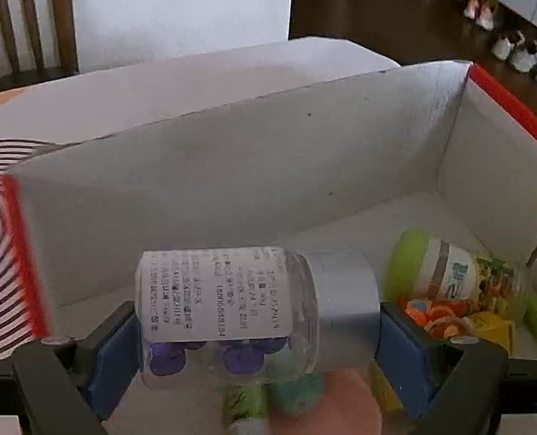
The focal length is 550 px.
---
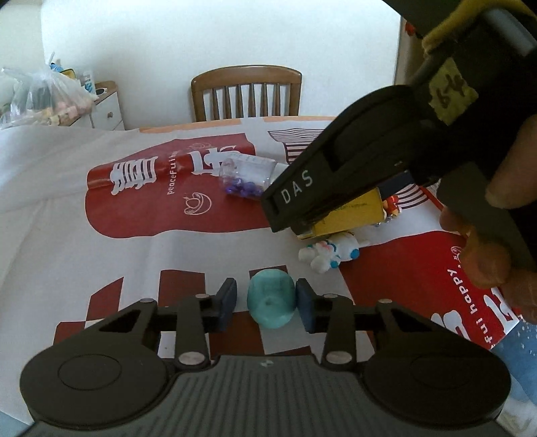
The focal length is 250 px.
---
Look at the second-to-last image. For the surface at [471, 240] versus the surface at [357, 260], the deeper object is the surface at [471, 240].
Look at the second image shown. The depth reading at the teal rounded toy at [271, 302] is 5 inches.
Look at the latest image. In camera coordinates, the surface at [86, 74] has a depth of 23 inches.
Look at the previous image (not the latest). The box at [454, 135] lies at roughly 14 inches from the camera.
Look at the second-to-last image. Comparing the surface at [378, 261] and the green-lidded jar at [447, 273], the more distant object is the surface at [378, 261].
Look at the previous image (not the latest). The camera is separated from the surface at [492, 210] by 13 inches.
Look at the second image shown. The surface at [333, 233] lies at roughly 7 inches from the camera.
